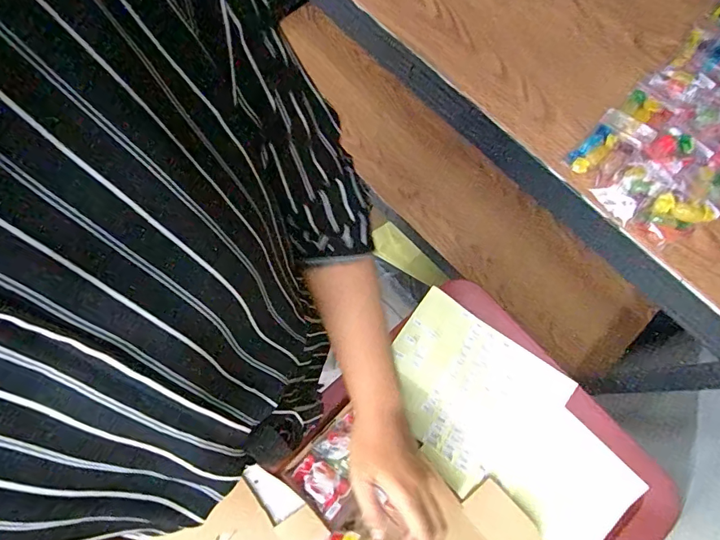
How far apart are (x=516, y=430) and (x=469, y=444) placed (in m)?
0.06

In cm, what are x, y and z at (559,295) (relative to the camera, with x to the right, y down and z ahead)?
(34.6, 4.5, 77.4)

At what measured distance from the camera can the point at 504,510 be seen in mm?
499

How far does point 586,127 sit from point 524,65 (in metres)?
0.10

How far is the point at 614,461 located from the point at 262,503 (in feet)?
1.35

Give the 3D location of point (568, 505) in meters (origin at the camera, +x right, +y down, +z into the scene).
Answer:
(0.242, 0.272, 0.516)

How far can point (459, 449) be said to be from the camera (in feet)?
1.72

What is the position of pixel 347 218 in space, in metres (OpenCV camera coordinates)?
(-0.009, -0.037, 0.326)

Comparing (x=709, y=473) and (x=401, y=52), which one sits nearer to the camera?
(x=401, y=52)

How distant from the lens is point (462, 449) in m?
0.53

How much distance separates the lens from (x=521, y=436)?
535 mm

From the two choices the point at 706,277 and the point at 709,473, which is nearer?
the point at 706,277

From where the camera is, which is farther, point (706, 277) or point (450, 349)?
point (450, 349)

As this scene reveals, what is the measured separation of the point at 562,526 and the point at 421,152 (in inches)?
24.81

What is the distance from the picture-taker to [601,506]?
0.52 metres

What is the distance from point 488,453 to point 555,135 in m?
0.36

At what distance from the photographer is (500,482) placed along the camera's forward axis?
1.689ft

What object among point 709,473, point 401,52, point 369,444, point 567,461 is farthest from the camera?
point 709,473

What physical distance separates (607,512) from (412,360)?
0.28 m

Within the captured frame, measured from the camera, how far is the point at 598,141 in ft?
1.38

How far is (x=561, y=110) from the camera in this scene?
450 millimetres

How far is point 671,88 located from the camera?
1.438 ft

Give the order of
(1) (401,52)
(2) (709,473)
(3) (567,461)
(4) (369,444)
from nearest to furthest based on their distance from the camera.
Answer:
1. (4) (369,444)
2. (1) (401,52)
3. (3) (567,461)
4. (2) (709,473)
